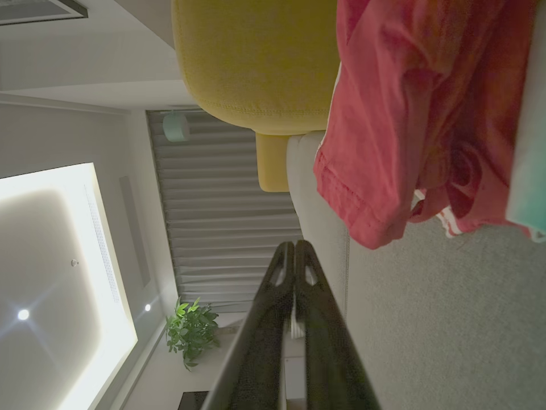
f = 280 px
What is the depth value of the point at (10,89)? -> About 6.0 ft from the camera.
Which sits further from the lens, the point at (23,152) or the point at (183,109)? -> the point at (183,109)
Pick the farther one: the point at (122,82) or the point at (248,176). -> I'd go with the point at (248,176).
